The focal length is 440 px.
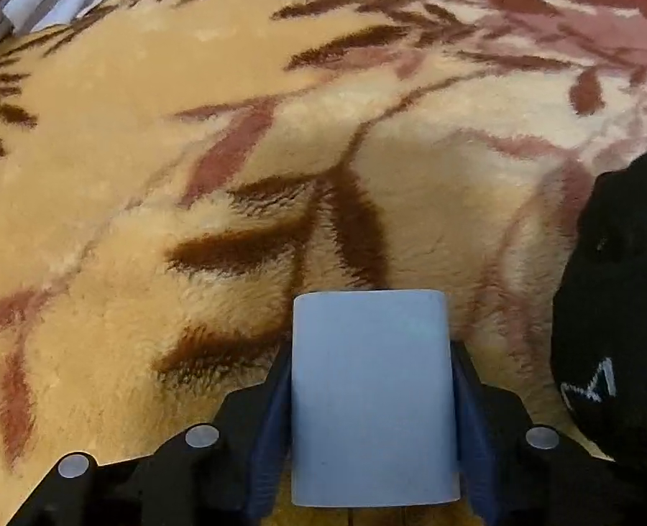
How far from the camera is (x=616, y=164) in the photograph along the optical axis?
0.157 m

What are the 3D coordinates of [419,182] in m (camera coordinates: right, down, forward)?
(0.034, -0.029, 0.156)

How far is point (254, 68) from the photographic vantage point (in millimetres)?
214

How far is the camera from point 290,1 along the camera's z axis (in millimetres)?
255

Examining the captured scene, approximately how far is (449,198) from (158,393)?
116 millimetres

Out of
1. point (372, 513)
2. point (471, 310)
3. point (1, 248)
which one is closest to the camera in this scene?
point (372, 513)

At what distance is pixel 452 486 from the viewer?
0.090m

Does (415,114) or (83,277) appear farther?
(415,114)

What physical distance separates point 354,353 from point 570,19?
28.5cm

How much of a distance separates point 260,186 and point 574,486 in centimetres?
13.7

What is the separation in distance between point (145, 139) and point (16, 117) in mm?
130

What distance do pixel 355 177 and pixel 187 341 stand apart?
0.269 feet

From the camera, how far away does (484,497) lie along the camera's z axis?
7.2cm

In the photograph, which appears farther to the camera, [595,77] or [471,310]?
[595,77]

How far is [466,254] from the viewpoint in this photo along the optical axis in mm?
139

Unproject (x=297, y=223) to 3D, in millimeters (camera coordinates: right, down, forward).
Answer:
(-9, -13, 149)

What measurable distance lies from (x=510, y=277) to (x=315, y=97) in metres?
0.119

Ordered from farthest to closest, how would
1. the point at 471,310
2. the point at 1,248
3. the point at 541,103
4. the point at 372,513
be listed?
1. the point at 541,103
2. the point at 1,248
3. the point at 471,310
4. the point at 372,513

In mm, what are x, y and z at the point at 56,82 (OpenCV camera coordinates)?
(-185, -118, 242)

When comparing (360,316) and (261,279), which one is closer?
(360,316)

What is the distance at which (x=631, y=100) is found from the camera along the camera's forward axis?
0.618 feet

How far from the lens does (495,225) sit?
14.4cm

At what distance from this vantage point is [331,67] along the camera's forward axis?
208mm
